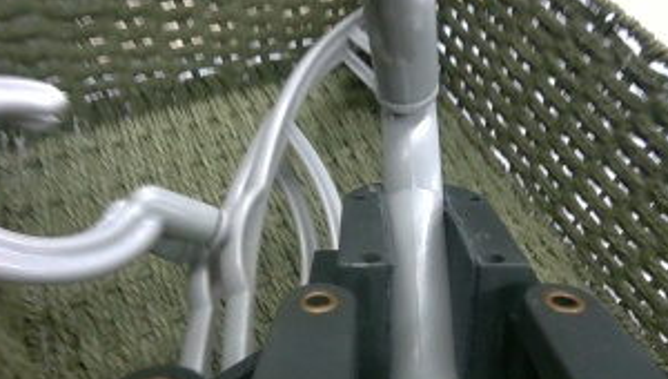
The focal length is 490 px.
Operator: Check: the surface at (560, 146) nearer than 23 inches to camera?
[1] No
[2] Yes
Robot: [2] Yes
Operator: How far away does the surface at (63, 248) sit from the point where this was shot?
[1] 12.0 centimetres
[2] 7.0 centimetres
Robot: [1] 12.0 centimetres
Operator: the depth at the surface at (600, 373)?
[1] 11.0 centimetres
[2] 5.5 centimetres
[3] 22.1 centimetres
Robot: [2] 5.5 centimetres
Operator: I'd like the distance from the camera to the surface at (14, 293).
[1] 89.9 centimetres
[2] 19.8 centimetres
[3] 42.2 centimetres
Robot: [2] 19.8 centimetres
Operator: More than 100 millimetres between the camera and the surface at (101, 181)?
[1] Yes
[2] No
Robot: [1] Yes
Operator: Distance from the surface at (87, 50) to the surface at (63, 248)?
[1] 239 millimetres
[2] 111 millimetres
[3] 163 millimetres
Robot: [3] 163 millimetres
